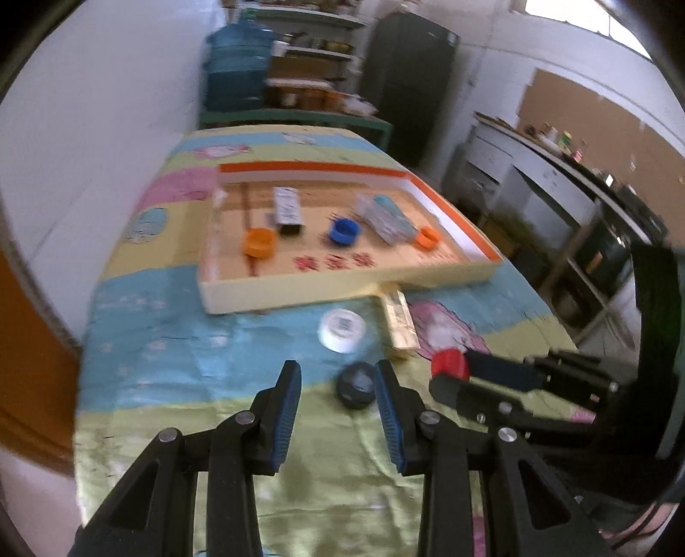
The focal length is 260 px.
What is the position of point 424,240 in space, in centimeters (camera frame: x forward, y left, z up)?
(28.1, -9.7, 6.7)

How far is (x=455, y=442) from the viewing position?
6.3 cm

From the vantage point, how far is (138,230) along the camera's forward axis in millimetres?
219

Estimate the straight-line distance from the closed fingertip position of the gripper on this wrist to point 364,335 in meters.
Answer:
0.062

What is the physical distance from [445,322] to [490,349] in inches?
1.99

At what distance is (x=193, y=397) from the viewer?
0.131 m

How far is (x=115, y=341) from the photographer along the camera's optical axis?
0.138 m

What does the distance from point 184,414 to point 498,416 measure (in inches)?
6.47

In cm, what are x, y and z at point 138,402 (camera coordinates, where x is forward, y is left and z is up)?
(11.7, 12.3, -6.3)

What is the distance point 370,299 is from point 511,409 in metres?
0.140

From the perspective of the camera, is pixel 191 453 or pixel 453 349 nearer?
pixel 191 453

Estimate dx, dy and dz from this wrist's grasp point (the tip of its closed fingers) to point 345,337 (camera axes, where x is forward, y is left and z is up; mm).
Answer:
(41, -4, 10)

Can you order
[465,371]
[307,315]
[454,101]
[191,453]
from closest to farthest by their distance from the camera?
[191,453] < [465,371] < [307,315] < [454,101]

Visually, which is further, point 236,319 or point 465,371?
point 236,319

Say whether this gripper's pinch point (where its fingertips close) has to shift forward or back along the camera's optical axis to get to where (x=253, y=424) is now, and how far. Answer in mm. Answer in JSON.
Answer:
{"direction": "back", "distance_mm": 58}

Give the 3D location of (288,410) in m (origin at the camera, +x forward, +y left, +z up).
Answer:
(0.087, 0.018, -0.039)

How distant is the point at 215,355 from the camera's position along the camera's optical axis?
0.503 feet

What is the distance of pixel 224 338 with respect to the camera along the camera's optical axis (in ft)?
0.533

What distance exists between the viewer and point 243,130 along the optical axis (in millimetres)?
550

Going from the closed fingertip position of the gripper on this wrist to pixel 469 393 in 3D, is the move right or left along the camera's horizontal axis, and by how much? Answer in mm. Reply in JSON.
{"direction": "right", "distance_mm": 66}

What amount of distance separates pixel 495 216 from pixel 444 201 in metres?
1.180

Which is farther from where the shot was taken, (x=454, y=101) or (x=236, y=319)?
(x=454, y=101)

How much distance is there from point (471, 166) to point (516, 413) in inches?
64.08

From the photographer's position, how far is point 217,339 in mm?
161

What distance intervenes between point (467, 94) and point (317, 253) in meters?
2.375

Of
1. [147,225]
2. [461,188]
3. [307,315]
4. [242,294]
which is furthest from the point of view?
[461,188]

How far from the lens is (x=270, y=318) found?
181 mm
